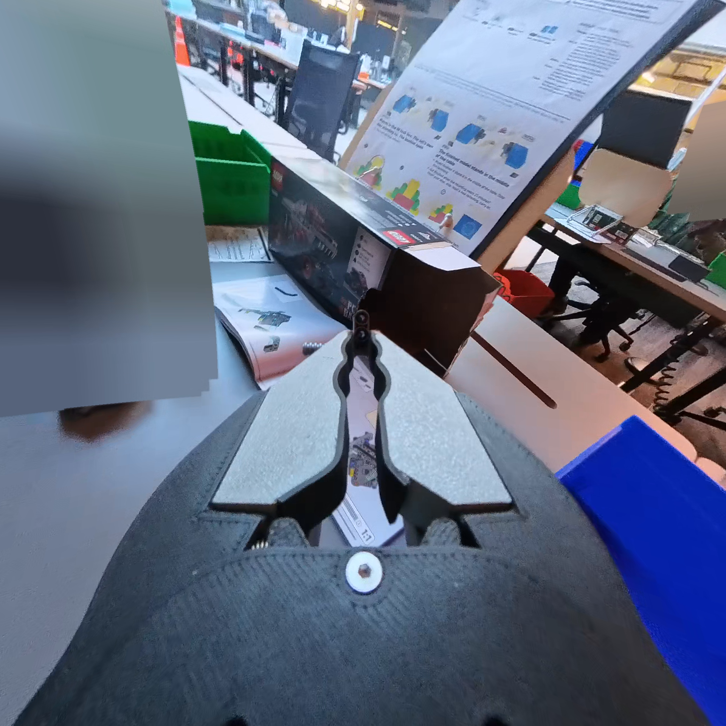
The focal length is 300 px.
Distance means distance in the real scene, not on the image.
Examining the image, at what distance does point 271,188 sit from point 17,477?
0.422 m

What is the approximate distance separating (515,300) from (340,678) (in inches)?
79.67

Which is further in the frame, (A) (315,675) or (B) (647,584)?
(B) (647,584)

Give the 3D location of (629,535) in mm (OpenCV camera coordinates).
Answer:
(253, 165, 290)

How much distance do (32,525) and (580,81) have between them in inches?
26.16

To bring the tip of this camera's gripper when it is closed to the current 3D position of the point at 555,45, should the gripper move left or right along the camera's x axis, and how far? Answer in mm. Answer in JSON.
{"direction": "right", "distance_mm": 240}

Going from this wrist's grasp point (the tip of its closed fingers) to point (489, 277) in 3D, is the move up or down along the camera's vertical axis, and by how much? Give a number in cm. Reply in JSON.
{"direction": "up", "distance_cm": 7.6}

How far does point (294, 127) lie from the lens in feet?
5.537

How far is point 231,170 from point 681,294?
154.2cm

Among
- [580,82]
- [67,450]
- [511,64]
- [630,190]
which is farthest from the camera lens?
[630,190]

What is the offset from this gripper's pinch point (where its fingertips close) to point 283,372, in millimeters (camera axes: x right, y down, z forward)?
(-88, 24, 186)

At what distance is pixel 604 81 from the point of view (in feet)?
1.139

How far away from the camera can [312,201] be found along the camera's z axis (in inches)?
15.15

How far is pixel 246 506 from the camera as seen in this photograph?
0.064 metres

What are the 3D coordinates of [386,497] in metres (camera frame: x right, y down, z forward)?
(0.006, 0.035, 0.079)

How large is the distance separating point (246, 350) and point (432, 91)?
461 mm

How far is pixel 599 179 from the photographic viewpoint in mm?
1319

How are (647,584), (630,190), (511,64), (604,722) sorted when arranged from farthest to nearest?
1. (630,190)
2. (511,64)
3. (647,584)
4. (604,722)

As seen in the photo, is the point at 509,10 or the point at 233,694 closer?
the point at 233,694

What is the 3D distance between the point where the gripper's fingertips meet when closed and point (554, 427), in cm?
35.7

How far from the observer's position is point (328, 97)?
1495mm

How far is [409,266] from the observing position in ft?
1.100

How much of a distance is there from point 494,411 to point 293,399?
35.2cm

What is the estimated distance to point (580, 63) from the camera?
362 millimetres

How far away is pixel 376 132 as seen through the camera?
489 mm

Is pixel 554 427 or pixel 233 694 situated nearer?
pixel 233 694

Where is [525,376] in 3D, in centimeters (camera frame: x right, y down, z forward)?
(24.2, 2.1, 45.4)
